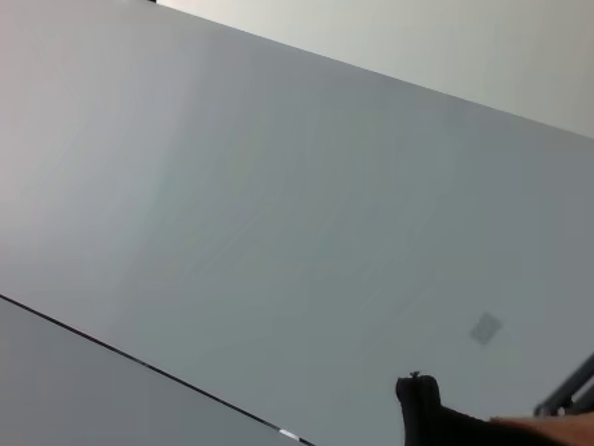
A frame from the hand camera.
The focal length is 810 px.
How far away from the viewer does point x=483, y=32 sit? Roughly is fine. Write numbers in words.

Two hundred thirty-eight centimetres

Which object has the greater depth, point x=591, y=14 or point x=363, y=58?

Point x=363, y=58

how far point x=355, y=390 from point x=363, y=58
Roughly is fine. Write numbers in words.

One hundred ninety-four centimetres

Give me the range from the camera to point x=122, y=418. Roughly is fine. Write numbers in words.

Eighty-four centimetres

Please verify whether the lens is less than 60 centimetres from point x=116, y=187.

No

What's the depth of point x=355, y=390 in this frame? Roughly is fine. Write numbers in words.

Eighty-six centimetres

